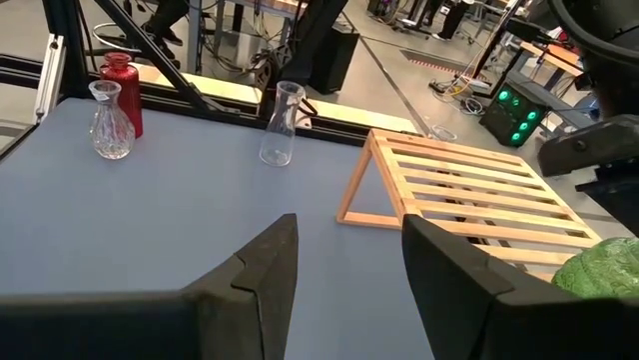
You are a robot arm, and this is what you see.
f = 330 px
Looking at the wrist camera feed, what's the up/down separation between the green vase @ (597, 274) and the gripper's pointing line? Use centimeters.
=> down 9.0
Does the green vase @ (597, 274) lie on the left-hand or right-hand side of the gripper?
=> right
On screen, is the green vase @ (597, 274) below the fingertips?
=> yes
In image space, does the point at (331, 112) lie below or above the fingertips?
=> above
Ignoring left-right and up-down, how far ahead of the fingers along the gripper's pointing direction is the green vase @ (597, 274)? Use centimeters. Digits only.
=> 9.5
